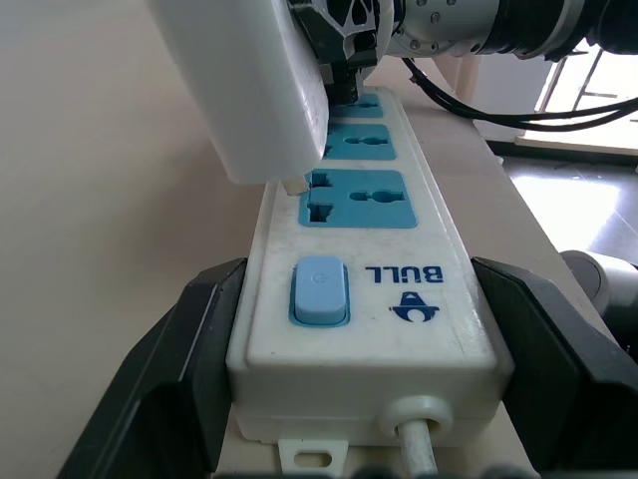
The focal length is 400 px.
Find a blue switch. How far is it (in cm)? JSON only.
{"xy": [319, 290], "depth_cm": 8.3}
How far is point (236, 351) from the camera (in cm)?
7.6
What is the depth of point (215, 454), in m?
0.071
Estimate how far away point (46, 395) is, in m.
0.094
